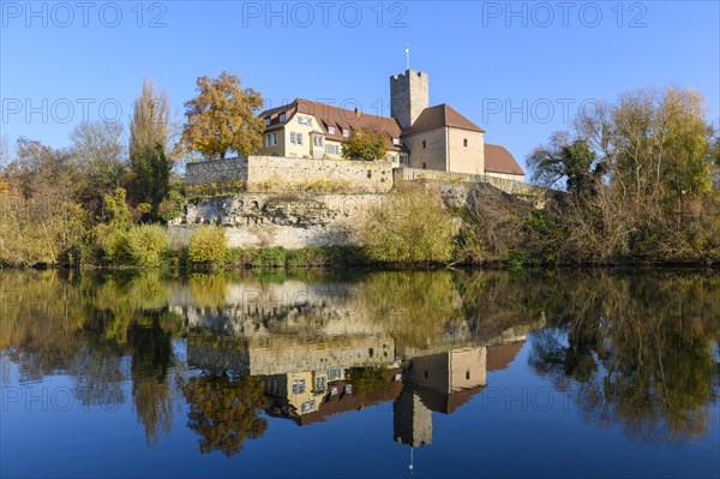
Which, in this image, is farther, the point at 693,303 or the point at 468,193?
the point at 468,193

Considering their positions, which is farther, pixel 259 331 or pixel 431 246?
pixel 431 246

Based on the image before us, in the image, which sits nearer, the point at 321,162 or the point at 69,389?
the point at 69,389

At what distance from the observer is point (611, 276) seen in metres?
27.6

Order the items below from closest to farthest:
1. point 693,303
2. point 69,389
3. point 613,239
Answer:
1. point 69,389
2. point 693,303
3. point 613,239

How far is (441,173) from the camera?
44938mm

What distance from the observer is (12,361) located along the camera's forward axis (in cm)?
1038

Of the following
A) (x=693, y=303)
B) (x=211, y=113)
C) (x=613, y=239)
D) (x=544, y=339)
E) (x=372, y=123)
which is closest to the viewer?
(x=544, y=339)

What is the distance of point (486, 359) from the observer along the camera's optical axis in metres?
10.3

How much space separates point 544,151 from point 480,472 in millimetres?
47071

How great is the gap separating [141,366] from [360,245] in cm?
3270

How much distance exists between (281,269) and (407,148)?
21.3 m

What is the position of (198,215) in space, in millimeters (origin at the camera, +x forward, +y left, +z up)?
(43031, 12762, 1898)

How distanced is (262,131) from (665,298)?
33.5 meters

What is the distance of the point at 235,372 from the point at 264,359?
35.4 inches

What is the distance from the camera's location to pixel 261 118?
151 feet

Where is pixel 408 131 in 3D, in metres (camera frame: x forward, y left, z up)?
(54.81, -4.90, 10.88)

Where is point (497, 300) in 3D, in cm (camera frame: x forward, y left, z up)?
(1864, -471, -210)

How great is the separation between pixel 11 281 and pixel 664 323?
32.1 meters

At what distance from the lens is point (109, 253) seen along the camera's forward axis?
139ft

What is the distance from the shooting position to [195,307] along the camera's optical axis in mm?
18234

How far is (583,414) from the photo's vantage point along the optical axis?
7.27m

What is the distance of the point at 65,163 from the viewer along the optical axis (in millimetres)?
51750
